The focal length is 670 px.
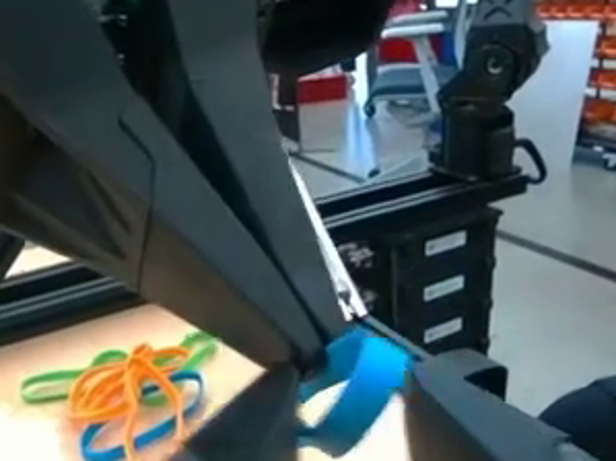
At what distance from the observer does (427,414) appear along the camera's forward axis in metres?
0.094

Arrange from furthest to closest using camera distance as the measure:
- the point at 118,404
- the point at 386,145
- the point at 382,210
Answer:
the point at 386,145, the point at 382,210, the point at 118,404

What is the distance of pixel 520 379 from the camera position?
1703 mm

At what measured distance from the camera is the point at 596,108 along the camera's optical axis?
3.480 metres

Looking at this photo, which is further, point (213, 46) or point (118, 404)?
point (118, 404)

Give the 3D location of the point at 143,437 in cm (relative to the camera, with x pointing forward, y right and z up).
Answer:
(31.8, -8.1, -10.1)

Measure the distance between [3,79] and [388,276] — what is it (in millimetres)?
488

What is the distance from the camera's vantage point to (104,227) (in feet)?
0.393

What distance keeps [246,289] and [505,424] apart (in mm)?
44

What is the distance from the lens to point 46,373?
38.0 cm

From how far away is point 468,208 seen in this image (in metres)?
0.597

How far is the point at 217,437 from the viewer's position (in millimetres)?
76

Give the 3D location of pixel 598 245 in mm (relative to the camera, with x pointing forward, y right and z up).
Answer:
(2489, 1073, -61)

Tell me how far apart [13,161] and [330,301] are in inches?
2.54

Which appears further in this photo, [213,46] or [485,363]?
[485,363]

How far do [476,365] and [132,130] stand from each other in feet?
0.944

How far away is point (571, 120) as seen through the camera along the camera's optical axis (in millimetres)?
3429

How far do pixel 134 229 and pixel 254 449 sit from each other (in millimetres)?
51

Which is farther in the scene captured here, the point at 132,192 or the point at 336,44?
the point at 336,44

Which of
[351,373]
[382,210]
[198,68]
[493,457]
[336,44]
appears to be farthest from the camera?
[382,210]

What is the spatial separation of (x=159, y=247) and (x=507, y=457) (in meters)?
0.063

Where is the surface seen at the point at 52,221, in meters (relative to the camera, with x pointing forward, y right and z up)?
(0.126, -0.048, 0.002)

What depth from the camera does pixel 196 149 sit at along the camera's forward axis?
117 millimetres
